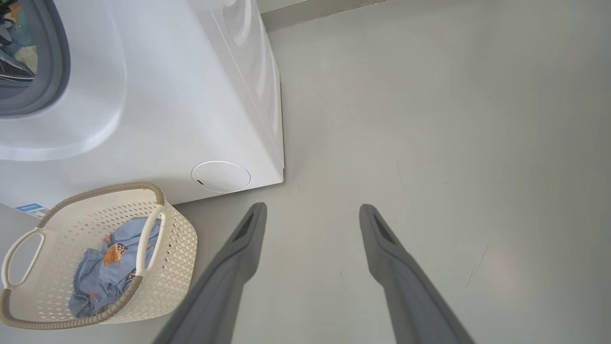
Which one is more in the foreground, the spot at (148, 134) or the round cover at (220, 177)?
The spot at (148, 134).
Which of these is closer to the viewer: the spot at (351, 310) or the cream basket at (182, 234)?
The spot at (351, 310).
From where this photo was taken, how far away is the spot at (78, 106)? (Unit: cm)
Approximately 29.0 cm.
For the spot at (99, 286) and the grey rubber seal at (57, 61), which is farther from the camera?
The spot at (99, 286).
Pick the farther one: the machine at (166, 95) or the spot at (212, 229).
The spot at (212, 229).
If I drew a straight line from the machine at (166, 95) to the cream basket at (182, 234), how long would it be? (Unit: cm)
Approximately 23.1 cm.
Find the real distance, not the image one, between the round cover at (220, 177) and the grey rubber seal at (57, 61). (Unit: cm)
Approximately 25.0 cm.
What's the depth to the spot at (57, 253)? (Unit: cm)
Approximately 40.4 cm.
